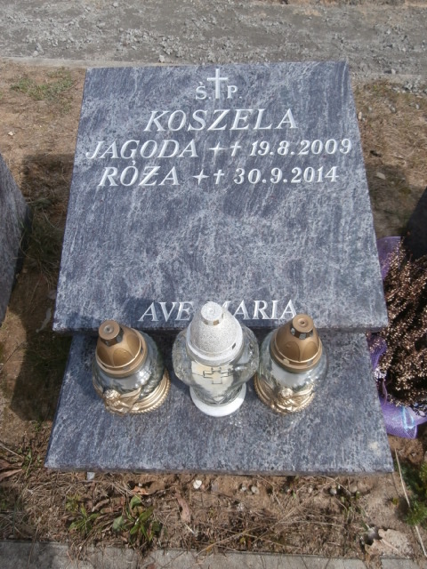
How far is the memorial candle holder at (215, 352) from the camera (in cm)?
57.1
